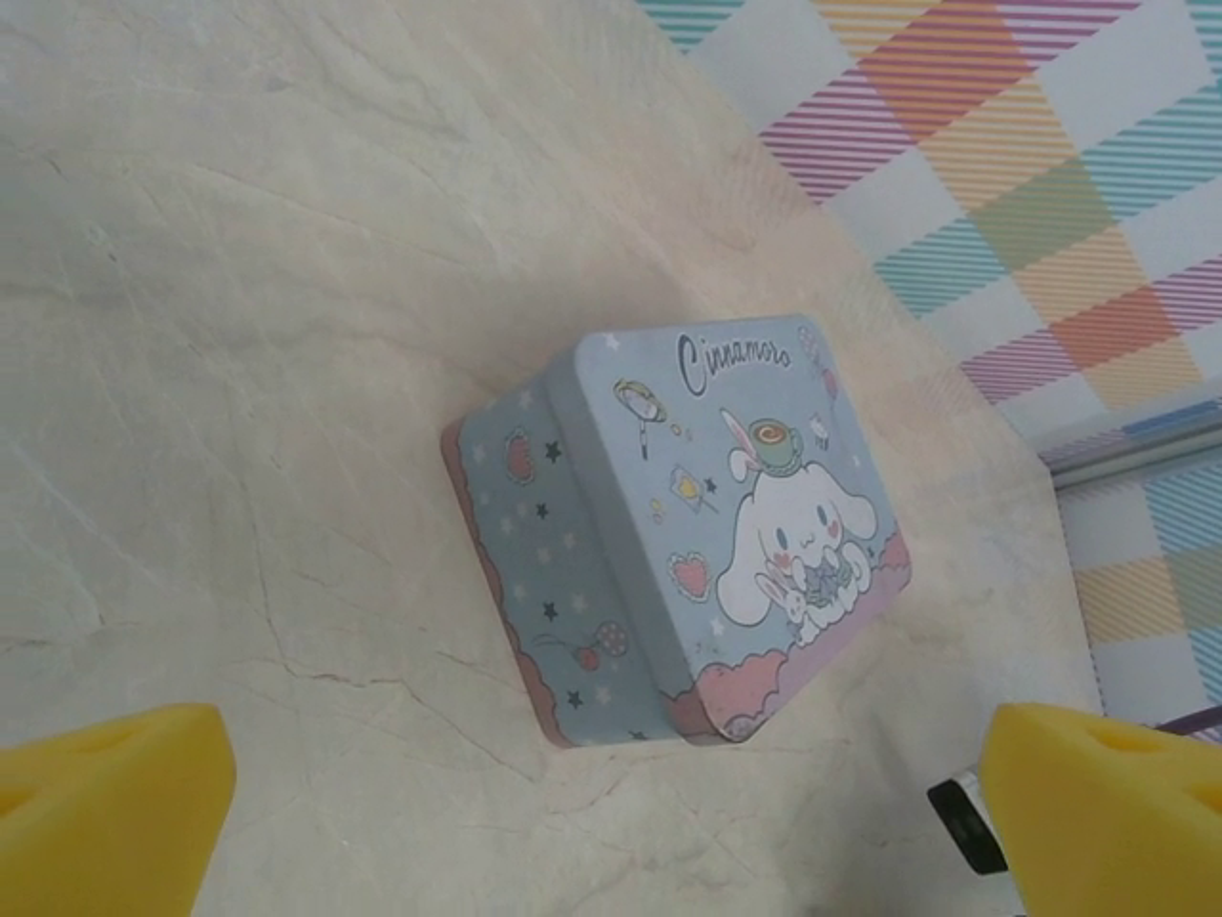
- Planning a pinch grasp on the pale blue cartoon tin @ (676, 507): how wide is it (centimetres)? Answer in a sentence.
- The pale blue cartoon tin @ (676, 507) has a width of 12.7 cm.
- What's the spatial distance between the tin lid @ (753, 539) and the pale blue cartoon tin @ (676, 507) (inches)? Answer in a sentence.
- The segment joining the tin lid @ (753, 539) and the pale blue cartoon tin @ (676, 507) has a length of 1.5 in.
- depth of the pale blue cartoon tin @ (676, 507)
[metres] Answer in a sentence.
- The camera is separated from the pale blue cartoon tin @ (676, 507) by 0.228 m.
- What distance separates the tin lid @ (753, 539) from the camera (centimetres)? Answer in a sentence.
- The tin lid @ (753, 539) sits 25.3 cm from the camera.
